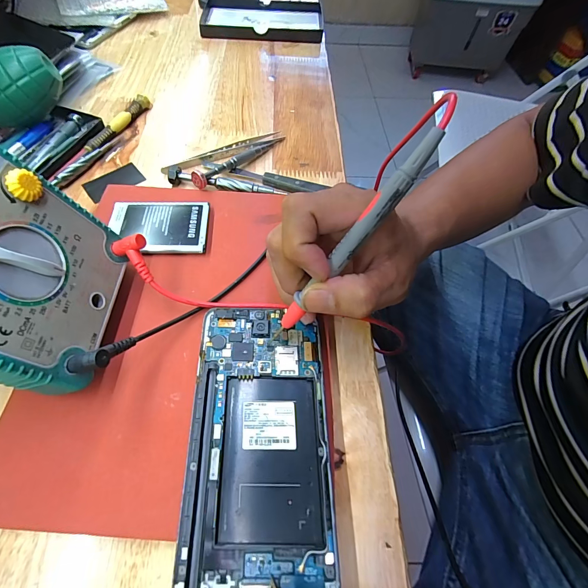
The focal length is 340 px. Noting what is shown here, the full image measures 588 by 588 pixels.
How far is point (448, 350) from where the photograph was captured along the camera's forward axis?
0.449 metres

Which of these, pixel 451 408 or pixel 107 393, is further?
pixel 451 408

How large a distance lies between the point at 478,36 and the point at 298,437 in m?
2.266

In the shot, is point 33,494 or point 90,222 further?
point 90,222

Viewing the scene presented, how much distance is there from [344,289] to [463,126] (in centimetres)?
107.9

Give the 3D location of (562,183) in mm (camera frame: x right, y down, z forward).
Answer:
(225, -96, 303)

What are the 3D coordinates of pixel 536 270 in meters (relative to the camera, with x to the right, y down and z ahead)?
(0.728, -0.079, 1.105)

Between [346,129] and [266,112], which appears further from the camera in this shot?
[346,129]

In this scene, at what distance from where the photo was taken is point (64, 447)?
0.185 metres

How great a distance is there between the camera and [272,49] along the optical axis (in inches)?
18.15

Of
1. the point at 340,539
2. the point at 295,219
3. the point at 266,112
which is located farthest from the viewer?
the point at 266,112

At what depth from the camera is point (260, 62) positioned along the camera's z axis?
429 mm

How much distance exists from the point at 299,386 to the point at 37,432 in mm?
153

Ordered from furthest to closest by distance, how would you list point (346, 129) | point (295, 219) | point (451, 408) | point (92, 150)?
1. point (346, 129)
2. point (451, 408)
3. point (92, 150)
4. point (295, 219)

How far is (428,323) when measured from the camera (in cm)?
46.2

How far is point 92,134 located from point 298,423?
13.04 inches

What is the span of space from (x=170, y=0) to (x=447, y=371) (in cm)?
70.5

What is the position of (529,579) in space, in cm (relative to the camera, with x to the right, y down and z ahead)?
(19.6, 23.9, 33.0)

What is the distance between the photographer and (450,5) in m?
1.614

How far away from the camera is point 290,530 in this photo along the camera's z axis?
181mm

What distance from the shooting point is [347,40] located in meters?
2.044

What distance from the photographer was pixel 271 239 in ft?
0.614

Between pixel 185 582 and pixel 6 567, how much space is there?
0.301 ft
